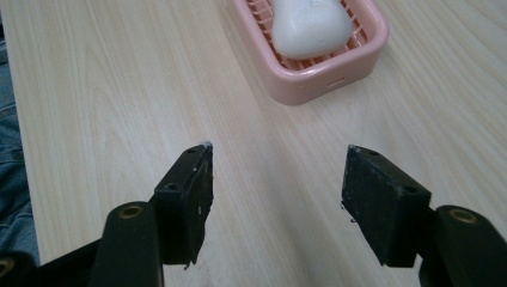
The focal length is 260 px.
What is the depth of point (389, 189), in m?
0.071
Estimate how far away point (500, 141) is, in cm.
17.3
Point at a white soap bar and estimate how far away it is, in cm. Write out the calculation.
Location: (312, 25)
Endpoints: (273, 29), (350, 29)
Span in pixels = 350 - 273 = 77 px
True span ≈ 4.8 cm
Depth = focal length * true span / span in pixels = 260 * 4.8 / 77 = 16.2 cm
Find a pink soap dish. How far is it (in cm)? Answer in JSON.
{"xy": [298, 80], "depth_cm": 16.3}
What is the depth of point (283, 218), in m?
0.171
